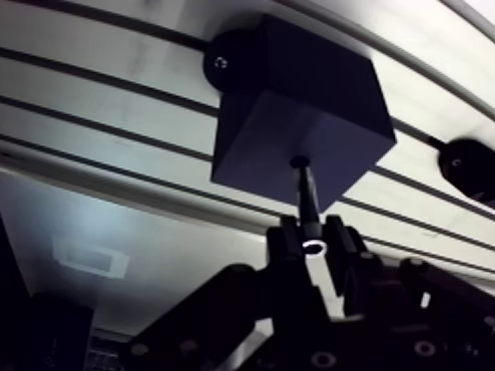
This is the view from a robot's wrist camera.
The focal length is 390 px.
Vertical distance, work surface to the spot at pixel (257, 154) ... 0.071m
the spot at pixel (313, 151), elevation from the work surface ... 0.071m
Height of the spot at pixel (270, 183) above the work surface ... 0.071m
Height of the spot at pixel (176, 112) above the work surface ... 0.000m
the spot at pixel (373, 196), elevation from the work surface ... 0.000m
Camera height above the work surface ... 0.204m
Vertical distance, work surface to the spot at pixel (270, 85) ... 0.068m
